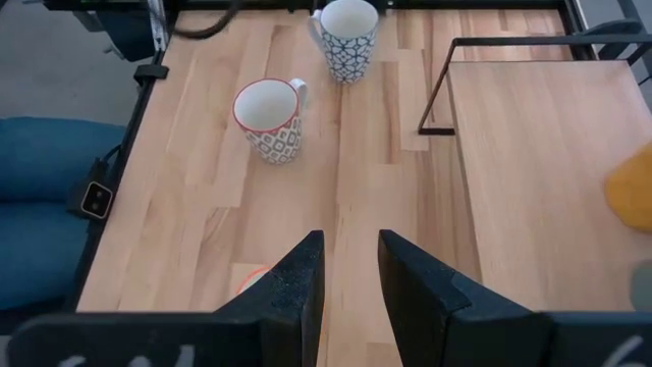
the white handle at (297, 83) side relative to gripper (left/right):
Left
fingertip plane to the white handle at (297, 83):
0.373 m
